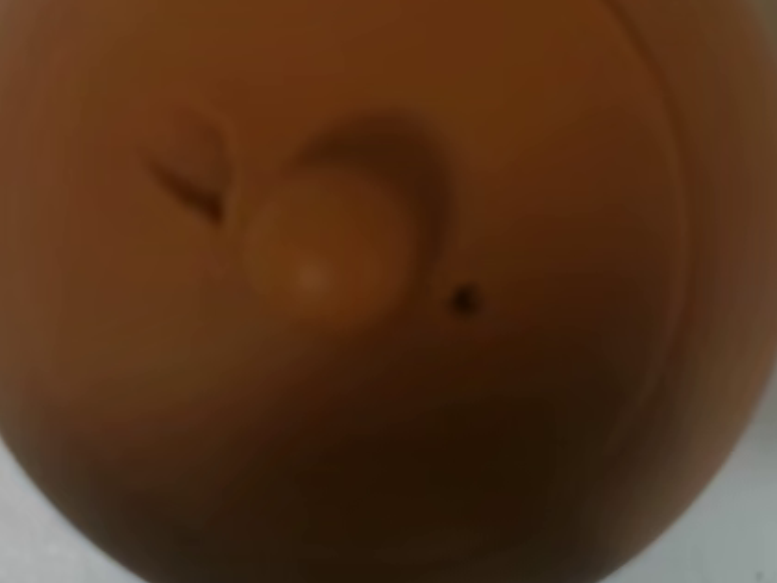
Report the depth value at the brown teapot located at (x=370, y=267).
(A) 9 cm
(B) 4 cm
(A)
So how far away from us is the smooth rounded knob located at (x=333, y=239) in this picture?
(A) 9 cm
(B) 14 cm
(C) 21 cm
(A)
